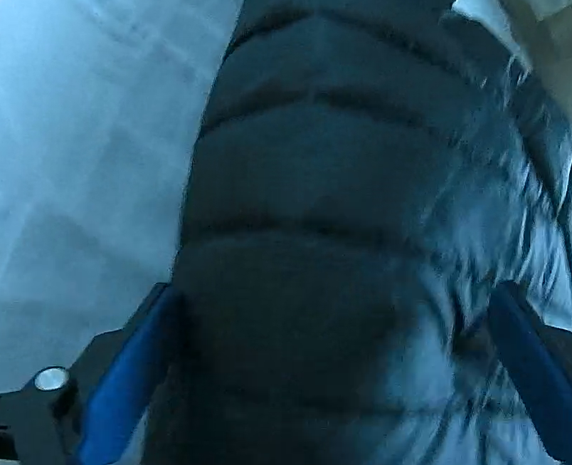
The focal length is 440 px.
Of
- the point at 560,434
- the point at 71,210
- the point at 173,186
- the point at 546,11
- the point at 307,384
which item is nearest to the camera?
the point at 560,434

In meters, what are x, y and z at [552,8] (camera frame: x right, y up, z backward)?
(0.518, 0.429, -0.661)

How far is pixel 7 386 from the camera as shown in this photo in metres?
0.11

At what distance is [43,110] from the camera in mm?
136

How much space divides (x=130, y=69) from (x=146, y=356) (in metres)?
0.12

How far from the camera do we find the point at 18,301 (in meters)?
0.12

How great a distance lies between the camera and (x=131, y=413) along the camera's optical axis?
0.09 metres

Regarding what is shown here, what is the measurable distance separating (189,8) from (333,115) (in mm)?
120

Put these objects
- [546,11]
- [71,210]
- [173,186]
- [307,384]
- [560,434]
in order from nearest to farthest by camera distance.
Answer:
[560,434]
[307,384]
[71,210]
[173,186]
[546,11]

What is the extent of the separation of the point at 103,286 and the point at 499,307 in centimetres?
12.6

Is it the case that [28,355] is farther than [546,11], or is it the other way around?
[546,11]

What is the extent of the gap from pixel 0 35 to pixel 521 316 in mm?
186

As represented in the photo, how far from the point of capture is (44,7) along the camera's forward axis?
0.14m

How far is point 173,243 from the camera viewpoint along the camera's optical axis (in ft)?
0.56

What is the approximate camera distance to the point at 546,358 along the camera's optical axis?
3.09 inches

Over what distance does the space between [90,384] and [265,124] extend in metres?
0.08

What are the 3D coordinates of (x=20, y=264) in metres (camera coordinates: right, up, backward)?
(-0.086, -0.013, -0.124)

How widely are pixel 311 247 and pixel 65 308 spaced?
8.8 centimetres

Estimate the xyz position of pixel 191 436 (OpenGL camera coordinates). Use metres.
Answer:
(-0.025, -0.052, -0.101)

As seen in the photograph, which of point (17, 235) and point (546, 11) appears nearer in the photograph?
point (17, 235)

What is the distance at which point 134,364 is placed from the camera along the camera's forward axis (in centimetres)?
8.9

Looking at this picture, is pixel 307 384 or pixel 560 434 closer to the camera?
pixel 560 434

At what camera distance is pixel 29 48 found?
0.433 ft
